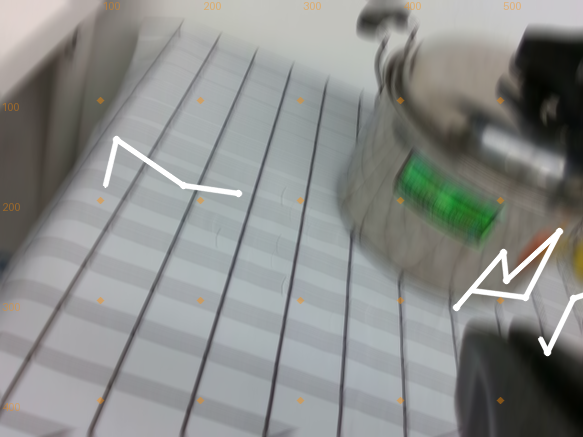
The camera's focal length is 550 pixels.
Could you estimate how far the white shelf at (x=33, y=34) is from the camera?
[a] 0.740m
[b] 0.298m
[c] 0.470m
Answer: c
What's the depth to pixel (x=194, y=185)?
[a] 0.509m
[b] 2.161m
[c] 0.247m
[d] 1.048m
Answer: a
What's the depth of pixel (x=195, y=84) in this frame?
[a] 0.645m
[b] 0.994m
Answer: a
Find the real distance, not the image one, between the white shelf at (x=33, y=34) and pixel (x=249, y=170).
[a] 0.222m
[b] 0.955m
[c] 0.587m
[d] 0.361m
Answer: a
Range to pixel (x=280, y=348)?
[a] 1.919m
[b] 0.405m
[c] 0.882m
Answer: b
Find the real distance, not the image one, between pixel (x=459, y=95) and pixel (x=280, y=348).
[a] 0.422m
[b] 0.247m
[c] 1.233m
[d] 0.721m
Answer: b
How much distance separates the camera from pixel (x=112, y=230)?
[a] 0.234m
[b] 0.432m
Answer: b
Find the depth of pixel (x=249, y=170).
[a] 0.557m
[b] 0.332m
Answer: a
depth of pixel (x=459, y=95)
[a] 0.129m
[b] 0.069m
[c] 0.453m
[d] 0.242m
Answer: c
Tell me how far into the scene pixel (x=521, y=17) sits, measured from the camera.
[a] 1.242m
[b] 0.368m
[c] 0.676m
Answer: c
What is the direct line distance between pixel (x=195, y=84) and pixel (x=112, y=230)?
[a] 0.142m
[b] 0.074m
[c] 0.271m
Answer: c
